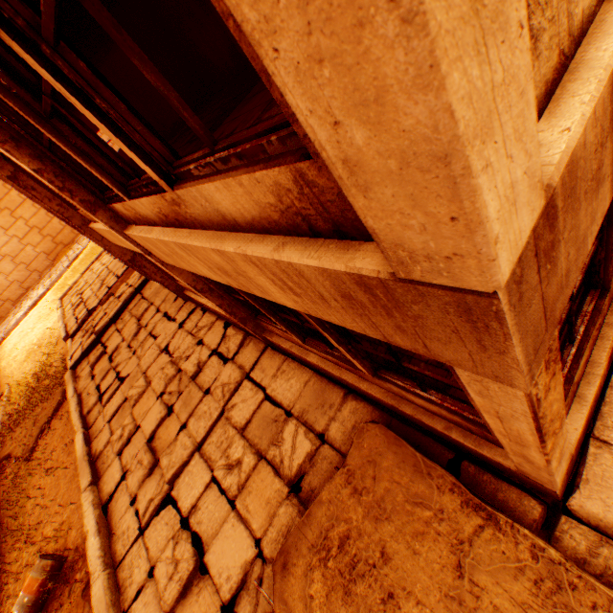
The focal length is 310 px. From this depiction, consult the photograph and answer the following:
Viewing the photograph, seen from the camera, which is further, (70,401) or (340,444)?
(70,401)

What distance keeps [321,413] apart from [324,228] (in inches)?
165

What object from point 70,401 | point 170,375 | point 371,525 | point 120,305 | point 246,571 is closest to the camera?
point 371,525

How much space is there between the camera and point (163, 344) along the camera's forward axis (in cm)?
958

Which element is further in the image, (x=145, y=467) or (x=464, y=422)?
(x=145, y=467)

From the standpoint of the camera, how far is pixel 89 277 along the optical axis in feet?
75.2

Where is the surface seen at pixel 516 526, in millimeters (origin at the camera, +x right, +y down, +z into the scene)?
(1826, 1909, 2662)

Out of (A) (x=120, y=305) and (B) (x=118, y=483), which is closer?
(B) (x=118, y=483)

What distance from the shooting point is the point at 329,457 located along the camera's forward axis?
4.45 m

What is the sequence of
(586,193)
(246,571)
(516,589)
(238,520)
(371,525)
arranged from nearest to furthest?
(586,193) → (516,589) → (371,525) → (246,571) → (238,520)

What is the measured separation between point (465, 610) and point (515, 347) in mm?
2938

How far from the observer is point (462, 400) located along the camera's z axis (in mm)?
3100

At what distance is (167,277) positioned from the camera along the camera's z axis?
968 centimetres

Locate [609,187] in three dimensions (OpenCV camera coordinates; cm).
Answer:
(132, -52, 133)

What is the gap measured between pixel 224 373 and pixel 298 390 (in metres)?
2.21

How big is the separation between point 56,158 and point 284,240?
381 cm

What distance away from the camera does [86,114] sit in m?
1.67

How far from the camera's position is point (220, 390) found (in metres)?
6.61

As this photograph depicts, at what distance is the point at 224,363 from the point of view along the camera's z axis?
721cm

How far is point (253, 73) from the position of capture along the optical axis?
6613 millimetres

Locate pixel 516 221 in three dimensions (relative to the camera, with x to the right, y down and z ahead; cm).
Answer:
(51, -21, 74)

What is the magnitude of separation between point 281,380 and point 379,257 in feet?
16.6

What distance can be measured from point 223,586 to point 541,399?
4983mm
